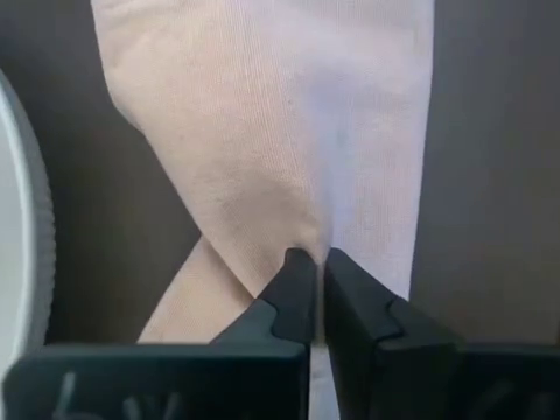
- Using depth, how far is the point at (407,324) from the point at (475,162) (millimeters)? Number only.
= 89
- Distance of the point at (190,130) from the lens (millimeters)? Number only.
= 125
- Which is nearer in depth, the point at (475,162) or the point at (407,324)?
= point at (407,324)
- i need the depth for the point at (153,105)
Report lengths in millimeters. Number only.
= 129
